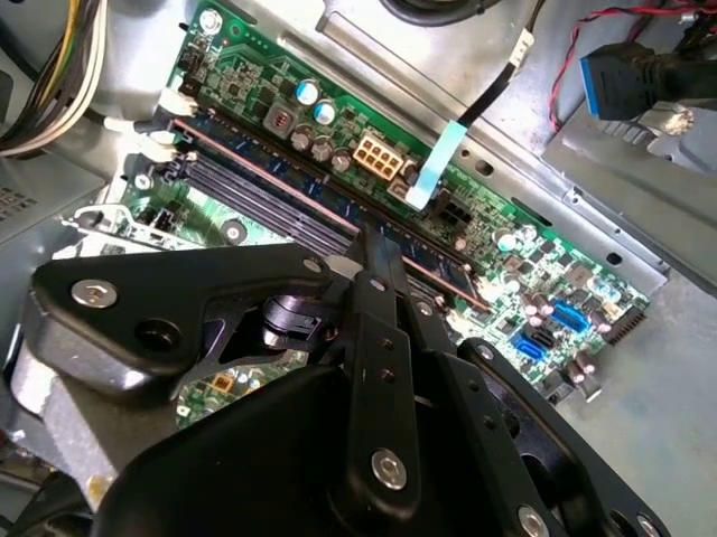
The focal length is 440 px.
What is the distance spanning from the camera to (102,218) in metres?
0.187

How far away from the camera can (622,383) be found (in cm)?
21.8

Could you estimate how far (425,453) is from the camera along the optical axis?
0.257ft

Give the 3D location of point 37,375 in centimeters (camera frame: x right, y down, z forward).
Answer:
(-5.0, 1.7, 6.8)

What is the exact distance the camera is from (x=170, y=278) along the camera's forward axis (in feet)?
0.273

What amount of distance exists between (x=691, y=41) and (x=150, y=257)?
16.2cm

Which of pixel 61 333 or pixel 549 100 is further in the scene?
pixel 549 100

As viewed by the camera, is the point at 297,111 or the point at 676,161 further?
the point at 297,111

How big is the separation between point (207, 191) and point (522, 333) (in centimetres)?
16.7

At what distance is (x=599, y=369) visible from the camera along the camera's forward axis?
9.09 inches

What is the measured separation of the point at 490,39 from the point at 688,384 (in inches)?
6.72

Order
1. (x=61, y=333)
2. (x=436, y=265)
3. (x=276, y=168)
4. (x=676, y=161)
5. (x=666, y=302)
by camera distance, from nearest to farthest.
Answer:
(x=61, y=333) < (x=676, y=161) < (x=276, y=168) < (x=436, y=265) < (x=666, y=302)

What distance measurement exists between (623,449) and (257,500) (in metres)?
0.206

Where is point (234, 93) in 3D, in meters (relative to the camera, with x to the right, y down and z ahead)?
(-0.049, -0.069, 0.175)

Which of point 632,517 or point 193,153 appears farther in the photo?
point 193,153

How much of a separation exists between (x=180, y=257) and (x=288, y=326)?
0.032 metres

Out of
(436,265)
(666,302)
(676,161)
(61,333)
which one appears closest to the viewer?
(61,333)

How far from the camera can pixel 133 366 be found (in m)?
0.064

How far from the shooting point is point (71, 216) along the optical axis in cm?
17.8

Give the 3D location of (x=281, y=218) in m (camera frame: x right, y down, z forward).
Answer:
(-0.034, -0.022, 0.196)

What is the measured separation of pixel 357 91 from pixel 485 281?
10.0cm

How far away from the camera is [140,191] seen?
0.196 meters

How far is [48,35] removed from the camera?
0.573 ft
